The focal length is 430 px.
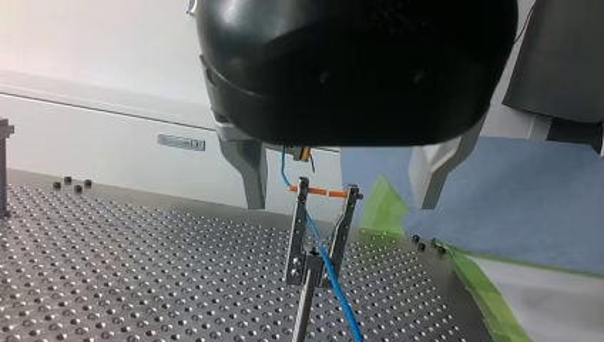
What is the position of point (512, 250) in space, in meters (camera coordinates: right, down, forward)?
(0.357, 0.114, 0.756)

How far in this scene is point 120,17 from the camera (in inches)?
47.55

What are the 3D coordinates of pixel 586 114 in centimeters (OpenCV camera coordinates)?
(68.7, -17.2, 106.8)

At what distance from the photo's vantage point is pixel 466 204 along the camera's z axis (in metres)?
0.86

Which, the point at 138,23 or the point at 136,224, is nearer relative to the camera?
the point at 136,224

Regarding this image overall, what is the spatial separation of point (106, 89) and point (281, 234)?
0.92m

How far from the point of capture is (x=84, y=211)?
549 millimetres

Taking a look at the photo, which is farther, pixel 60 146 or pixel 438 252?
pixel 60 146

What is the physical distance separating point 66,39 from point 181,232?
990 millimetres

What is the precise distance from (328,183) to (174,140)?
0.40 m

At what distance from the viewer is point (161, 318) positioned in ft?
1.22

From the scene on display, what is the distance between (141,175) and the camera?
1.10 meters

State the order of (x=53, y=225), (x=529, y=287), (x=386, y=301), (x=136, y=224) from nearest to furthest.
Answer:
(x=386, y=301) < (x=53, y=225) < (x=136, y=224) < (x=529, y=287)

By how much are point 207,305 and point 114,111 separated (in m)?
0.81

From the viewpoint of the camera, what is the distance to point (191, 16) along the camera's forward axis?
1.20 meters

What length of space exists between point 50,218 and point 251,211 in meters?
0.26

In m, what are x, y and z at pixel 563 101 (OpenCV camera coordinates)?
(0.655, -0.211, 1.110)

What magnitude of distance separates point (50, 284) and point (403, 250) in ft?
1.42

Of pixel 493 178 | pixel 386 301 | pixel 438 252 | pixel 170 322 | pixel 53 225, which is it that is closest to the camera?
pixel 170 322

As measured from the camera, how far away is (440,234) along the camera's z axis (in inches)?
31.08

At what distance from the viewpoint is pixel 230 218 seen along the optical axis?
0.61 metres

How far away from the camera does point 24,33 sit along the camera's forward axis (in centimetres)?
122.9
